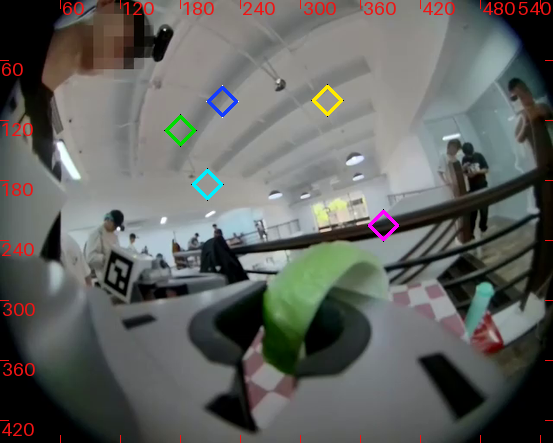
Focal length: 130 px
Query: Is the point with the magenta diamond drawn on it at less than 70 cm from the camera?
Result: yes
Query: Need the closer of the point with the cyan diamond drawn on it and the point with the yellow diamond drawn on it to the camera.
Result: point with the yellow diamond drawn on it
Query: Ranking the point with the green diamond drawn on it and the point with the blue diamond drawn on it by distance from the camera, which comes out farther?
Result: point with the green diamond drawn on it
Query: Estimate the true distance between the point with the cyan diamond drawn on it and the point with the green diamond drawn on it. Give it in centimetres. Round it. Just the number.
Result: 258
